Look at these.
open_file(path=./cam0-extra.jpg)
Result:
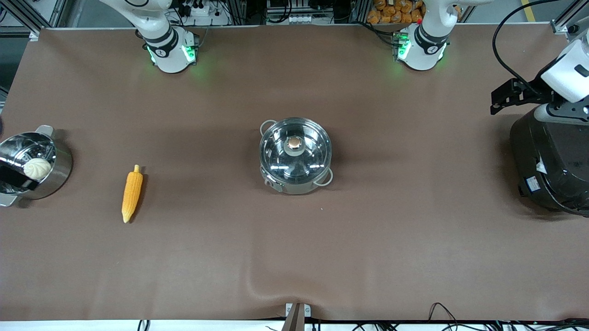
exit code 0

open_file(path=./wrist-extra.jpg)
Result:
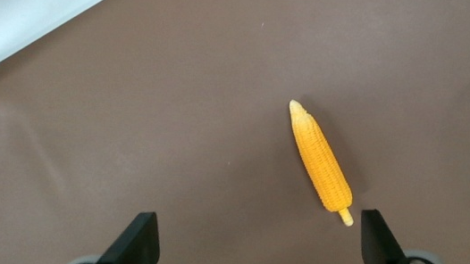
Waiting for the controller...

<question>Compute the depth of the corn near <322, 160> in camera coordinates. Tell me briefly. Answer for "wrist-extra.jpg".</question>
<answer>20.3 inches.</answer>
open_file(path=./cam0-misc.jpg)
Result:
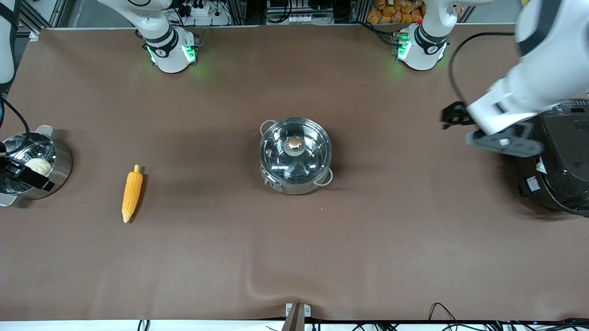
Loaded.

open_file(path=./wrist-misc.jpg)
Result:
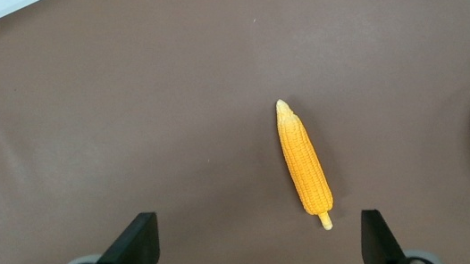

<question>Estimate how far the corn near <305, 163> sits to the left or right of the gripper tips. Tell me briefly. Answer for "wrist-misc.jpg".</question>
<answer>Looks like 1.8 inches right.</answer>
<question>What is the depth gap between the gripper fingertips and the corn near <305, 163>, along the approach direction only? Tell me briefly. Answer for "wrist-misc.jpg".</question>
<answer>13.3 inches more.</answer>
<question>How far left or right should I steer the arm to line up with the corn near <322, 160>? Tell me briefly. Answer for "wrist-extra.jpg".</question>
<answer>Close to 2.8 inches right.</answer>
